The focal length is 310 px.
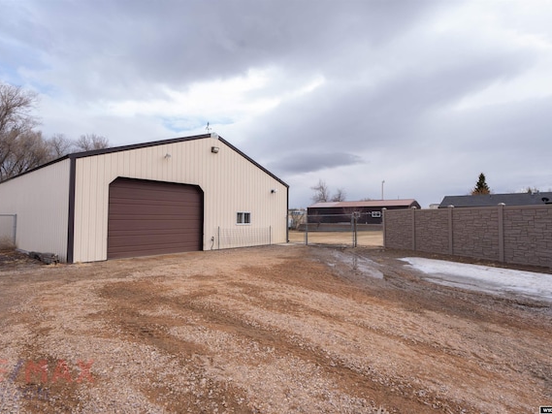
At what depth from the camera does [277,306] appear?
18.0 ft

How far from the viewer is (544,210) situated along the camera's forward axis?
1054 centimetres

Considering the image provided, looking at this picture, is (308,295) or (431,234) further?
(431,234)

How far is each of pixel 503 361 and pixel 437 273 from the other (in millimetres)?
6320

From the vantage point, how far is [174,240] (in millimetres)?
13635

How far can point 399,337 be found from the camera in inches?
168

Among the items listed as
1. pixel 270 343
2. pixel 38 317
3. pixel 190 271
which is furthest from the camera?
pixel 190 271

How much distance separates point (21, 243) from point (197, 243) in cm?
767

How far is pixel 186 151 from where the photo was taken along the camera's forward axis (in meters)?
13.9

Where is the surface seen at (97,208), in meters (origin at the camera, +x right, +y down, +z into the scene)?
(-6.34, 0.07, 10.75)

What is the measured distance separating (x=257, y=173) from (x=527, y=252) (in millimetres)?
12580

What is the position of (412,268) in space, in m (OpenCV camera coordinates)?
(4.60, 2.07, 10.66)

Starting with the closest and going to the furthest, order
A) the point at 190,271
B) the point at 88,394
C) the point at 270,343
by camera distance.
the point at 88,394 < the point at 270,343 < the point at 190,271

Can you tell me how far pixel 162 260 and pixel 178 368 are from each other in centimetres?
899

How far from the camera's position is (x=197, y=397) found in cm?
266

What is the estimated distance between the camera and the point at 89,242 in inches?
414

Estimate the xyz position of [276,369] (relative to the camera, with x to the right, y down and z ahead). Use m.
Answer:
(0.00, 1.67, 3.18)

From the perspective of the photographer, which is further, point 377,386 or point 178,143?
point 178,143

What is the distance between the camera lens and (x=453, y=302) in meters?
6.34

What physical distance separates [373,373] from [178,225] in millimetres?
11950

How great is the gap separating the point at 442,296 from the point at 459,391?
4348 millimetres

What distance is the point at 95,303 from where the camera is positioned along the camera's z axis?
17.7ft

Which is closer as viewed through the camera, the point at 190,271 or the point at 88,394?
the point at 88,394
